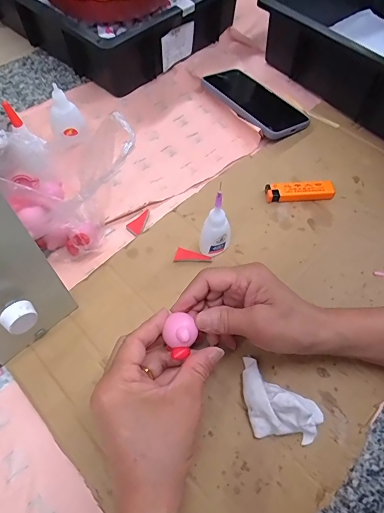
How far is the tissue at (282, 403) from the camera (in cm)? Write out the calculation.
Edge pixels: (243, 362), (323, 420)
Physical span across the line of sight ≈ 8.4 cm
Span in the image = √((323 - 243)² + (420 - 362)²) = 99 px
Focal length ≈ 350 px
Distance = focal length · physical span / span in the image = 350 · 8.4 / 99 = 29.7 cm
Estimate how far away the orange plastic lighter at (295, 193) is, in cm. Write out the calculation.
Edge pixels: (264, 193), (334, 189)
Physical span across the line of sight ≈ 8.5 cm
Span in the image = √((334 - 264)² + (193 - 189)²) = 70 px
Distance = focal length · physical span / span in the image = 350 · 8.5 / 70 = 42.5 cm
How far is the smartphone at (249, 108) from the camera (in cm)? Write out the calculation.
Edge pixels: (209, 75), (295, 133)
Physical span across the line of sight ≈ 15.0 cm
Span in the image = √((295 - 209)² + (133 - 75)²) = 104 px
Distance = focal length · physical span / span in the image = 350 · 15.0 / 104 = 50.5 cm
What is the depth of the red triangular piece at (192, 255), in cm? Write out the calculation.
Edge pixels: (173, 258), (211, 258)
Physical span across the line of sight ≈ 4.2 cm
Span in the image = 211 - 173 = 38 px
Distance = focal length · physical span / span in the image = 350 · 4.2 / 38 = 38.7 cm
